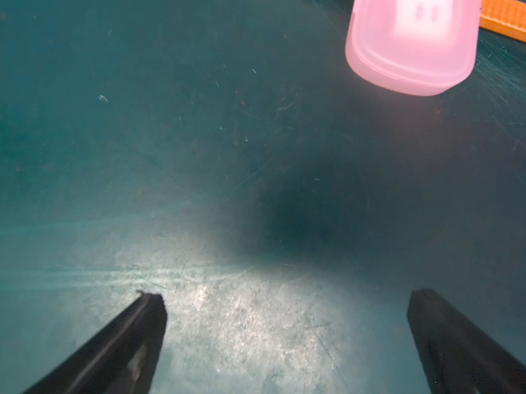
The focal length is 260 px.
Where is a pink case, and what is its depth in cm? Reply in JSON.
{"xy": [417, 5], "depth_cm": 16.1}
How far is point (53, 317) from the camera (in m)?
0.164
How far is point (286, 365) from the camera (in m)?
0.168
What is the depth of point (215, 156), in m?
0.182
